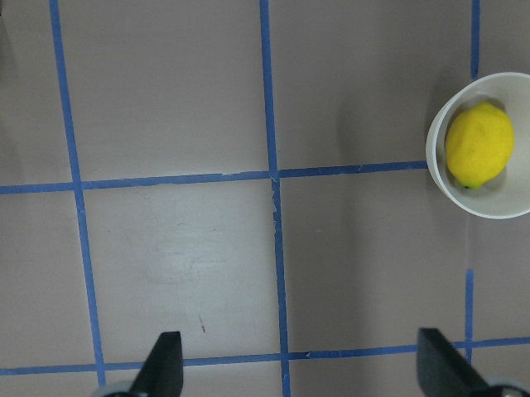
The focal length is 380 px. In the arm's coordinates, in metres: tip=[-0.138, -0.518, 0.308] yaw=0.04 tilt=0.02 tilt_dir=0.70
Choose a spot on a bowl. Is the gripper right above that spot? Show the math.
Bowl: at (503, 198)
Going straight down, the gripper lands at: (274, 220)
Gap right in the picture ≈ 0.262 m
Gap up in the picture ≈ 0.027 m
Picture right, in the arm's axes = (cos(yaw), sin(yaw)) = (cos(0.04), sin(0.04)) = (0.999, 0.040)
Picture up, in the arm's axes = (-sin(yaw), cos(yaw)) = (-0.040, 0.999)
Move = gap right × picture right + gap up × picture up = 0.262 × (0.999, 0.040) + 0.027 × (-0.040, 0.999) = (0.261, 0.037) m
New position = tip + move = (-0.138, -0.518) + (0.261, 0.037) = (0.123, -0.481) m
Length of the move = √(0.261² + 0.037²) = 0.264 m
Lined up (within 0.02 m)? 0.264 ≥ 0.02, so no
